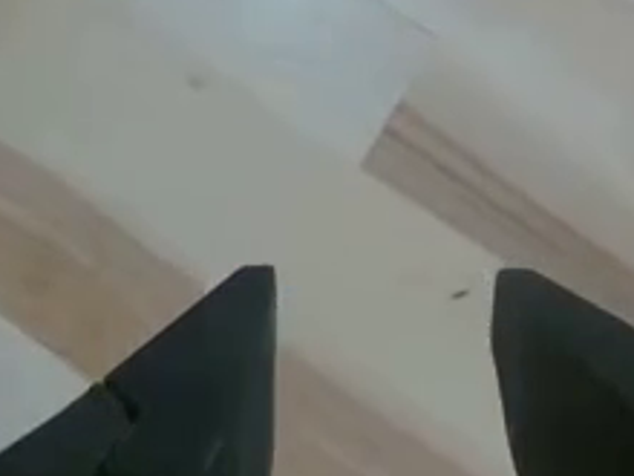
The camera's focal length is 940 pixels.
I'd like the distance from the camera to the spot at column 44, row 212. 260 mm
The spot at column 456, row 318: less than 340 mm from camera? Yes
Tell me the distance between the camera and the spot at column 315, row 327. 267 mm
